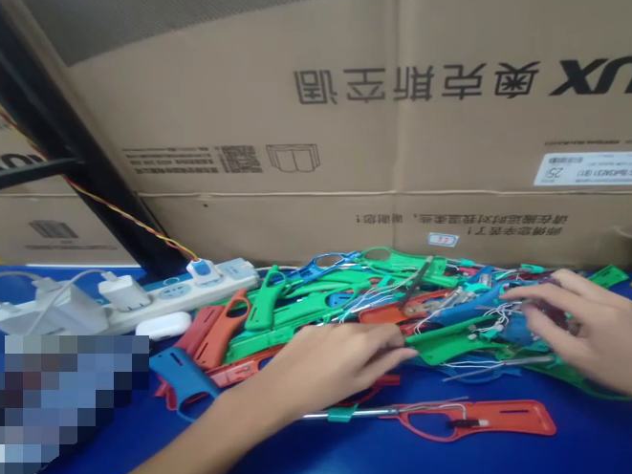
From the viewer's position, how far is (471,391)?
0.248 meters

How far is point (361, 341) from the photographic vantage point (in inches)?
9.02

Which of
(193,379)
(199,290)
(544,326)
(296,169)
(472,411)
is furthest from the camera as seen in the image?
(199,290)

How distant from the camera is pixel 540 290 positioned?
0.678ft

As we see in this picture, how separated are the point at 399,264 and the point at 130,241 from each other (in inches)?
15.81

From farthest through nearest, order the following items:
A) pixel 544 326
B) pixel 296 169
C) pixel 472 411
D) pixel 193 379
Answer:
pixel 296 169 → pixel 193 379 → pixel 472 411 → pixel 544 326

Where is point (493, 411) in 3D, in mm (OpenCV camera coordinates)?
(159, 209, 225)

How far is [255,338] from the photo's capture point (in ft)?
1.193

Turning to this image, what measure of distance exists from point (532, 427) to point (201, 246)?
1.758 feet

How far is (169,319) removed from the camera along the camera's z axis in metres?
0.417

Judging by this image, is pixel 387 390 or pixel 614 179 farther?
pixel 614 179

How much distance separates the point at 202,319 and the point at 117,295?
104 millimetres

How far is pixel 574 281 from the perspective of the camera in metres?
0.205

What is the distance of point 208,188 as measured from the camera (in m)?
0.465

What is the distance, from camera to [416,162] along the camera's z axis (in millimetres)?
373

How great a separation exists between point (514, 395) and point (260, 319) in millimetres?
297

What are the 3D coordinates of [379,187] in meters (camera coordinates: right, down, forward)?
(0.086, -0.083, 0.405)

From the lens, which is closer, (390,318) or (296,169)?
(390,318)

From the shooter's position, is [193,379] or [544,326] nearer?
[544,326]

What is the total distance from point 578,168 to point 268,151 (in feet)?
1.193

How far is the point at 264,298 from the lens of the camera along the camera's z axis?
0.413 meters

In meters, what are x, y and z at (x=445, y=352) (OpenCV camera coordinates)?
(0.137, 0.162, 0.286)

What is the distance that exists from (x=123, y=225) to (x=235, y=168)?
0.210 meters
